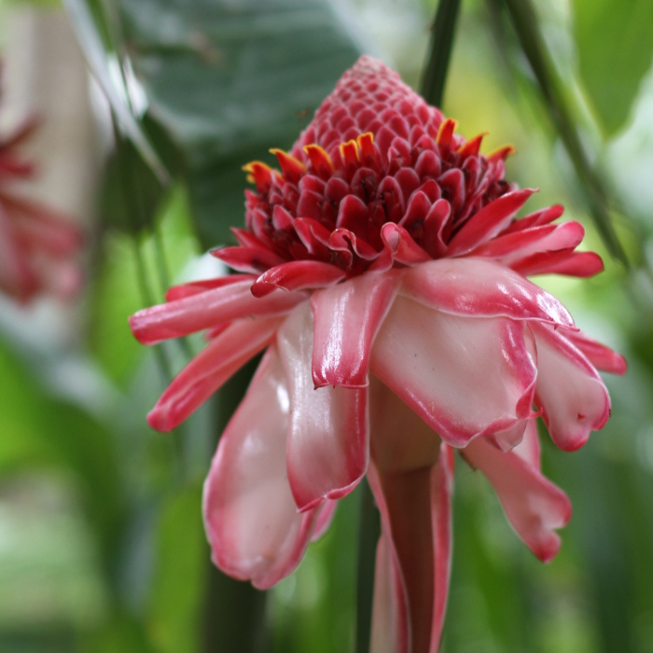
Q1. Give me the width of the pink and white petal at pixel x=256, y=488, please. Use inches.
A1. 1.1

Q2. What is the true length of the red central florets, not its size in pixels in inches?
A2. 3.0

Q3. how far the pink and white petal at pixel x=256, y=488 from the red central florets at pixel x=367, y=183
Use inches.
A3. 3.1

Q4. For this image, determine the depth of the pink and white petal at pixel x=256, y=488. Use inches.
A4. 10.1

